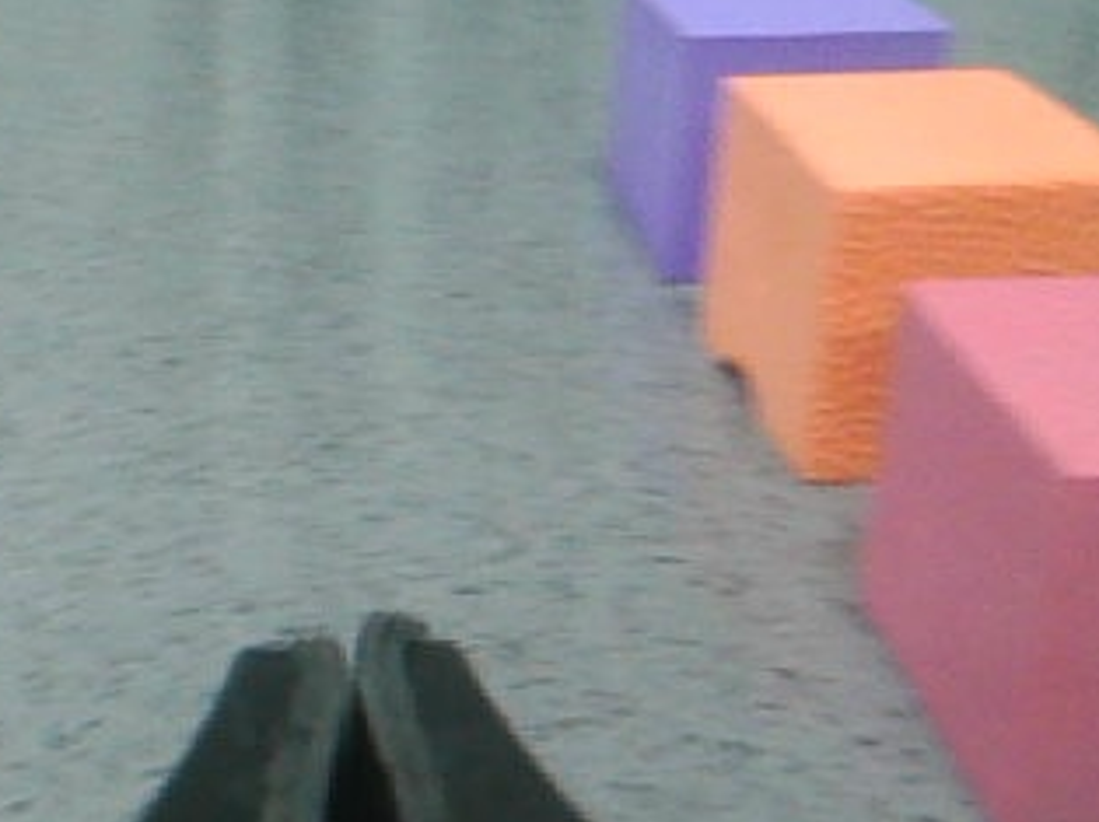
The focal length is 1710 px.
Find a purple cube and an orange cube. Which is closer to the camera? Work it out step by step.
Purple cube: pixel (701, 26), depth ≈ 38.4 cm
Orange cube: pixel (873, 183), depth ≈ 30.0 cm
Depths: 30.0 < 38.4
Closer to the camera: orange cube
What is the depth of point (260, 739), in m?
0.102
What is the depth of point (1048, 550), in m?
0.221
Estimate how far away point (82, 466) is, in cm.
32.7
